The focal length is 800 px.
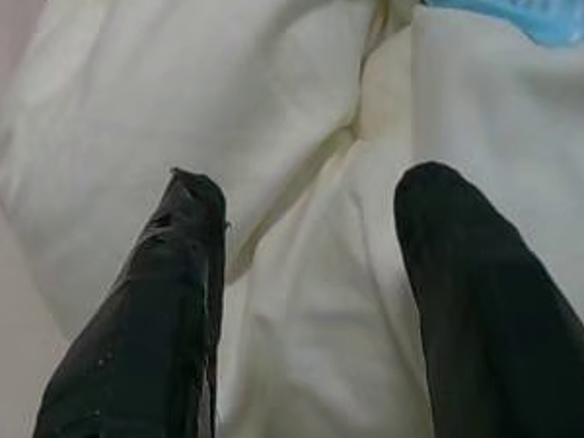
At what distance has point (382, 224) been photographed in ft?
0.476

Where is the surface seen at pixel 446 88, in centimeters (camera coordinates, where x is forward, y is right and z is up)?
(14.3, 2.8, 2.4)

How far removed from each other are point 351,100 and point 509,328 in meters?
0.099

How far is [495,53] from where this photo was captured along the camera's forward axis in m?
0.138

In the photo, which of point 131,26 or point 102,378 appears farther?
point 131,26

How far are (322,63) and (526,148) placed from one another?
2.05 inches

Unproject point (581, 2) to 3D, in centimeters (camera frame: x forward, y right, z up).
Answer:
(13.9, 5.1, 3.8)

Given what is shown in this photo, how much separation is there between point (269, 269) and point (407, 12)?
63 mm

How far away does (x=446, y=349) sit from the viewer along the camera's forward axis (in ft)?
0.282

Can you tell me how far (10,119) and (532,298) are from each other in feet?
0.535

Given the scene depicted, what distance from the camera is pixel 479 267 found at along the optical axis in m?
0.082

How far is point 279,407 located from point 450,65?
8.0 centimetres

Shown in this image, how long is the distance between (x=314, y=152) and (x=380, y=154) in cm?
2.0

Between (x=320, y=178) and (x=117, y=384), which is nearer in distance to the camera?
(x=117, y=384)

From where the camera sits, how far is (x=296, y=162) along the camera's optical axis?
0.168m

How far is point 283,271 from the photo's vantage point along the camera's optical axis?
16.5 centimetres

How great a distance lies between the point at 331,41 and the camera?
0.551 feet

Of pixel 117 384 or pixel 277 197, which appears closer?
pixel 117 384

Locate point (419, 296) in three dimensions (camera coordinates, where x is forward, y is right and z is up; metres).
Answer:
(0.099, 0.015, -0.009)

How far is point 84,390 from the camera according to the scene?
0.069 meters

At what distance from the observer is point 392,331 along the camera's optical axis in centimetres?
14.4

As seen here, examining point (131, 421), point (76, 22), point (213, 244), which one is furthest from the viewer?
point (76, 22)

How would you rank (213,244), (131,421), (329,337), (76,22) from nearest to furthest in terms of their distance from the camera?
(131,421) < (213,244) < (329,337) < (76,22)
